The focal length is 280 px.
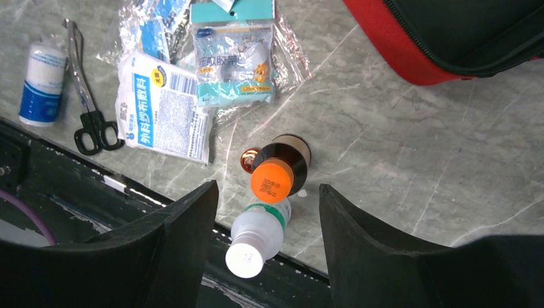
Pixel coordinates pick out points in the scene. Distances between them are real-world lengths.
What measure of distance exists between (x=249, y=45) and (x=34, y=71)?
228 millimetres

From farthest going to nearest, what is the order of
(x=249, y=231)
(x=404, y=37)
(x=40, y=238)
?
(x=40, y=238) → (x=249, y=231) → (x=404, y=37)

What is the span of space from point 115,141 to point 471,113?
1.204 feet

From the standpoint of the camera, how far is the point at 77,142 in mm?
321

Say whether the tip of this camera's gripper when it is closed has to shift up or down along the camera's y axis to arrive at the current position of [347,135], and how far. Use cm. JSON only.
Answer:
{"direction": "up", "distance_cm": 3.6}

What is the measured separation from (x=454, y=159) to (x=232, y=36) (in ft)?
0.770

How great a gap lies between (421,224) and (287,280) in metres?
0.155

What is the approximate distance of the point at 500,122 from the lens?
0.245 m

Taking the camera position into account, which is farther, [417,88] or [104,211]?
[104,211]

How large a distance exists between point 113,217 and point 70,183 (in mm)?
69

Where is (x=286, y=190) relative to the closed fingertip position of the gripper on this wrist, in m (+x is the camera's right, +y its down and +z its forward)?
(0.012, 0.007, 0.039)

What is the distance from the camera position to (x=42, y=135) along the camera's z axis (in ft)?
1.097

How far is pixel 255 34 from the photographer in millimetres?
254

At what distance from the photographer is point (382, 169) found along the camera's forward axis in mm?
271

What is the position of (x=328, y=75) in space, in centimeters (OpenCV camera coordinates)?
(4.9, -7.3, 26.2)

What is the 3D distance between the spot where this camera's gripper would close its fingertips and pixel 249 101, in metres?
0.129

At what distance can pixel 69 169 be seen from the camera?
0.334m

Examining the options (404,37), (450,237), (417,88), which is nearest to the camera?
(404,37)

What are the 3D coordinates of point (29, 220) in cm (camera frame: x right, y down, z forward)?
(-32.0, 8.8, 35.7)

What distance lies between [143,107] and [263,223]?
170 millimetres

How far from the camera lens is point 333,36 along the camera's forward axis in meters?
0.255

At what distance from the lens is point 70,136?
32.6 centimetres

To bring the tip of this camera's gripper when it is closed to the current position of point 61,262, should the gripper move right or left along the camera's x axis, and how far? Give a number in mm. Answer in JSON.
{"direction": "left", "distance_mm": 29}

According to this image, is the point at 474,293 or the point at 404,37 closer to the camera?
the point at 474,293

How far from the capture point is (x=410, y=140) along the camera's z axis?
26.1 cm

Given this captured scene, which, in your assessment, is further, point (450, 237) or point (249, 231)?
point (450, 237)

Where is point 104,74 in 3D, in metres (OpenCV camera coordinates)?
(-0.190, -0.085, 0.303)
